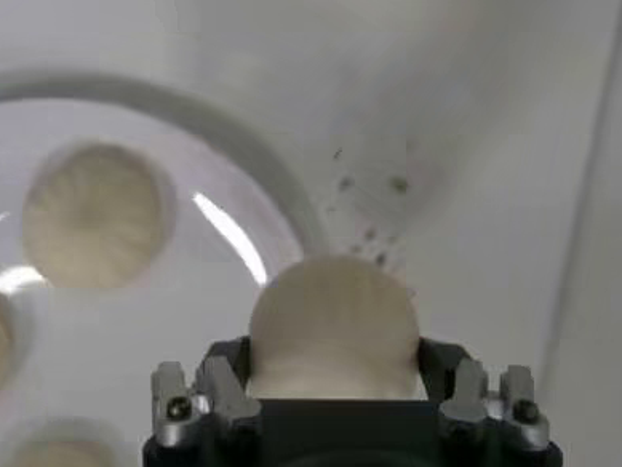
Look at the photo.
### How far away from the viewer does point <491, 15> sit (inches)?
15.2 in

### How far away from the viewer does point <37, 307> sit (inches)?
12.8 in

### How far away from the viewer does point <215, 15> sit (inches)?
13.5 in

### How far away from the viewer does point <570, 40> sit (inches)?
15.7 in

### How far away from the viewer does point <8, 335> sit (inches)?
12.5 in

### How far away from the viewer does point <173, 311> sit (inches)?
13.6 in

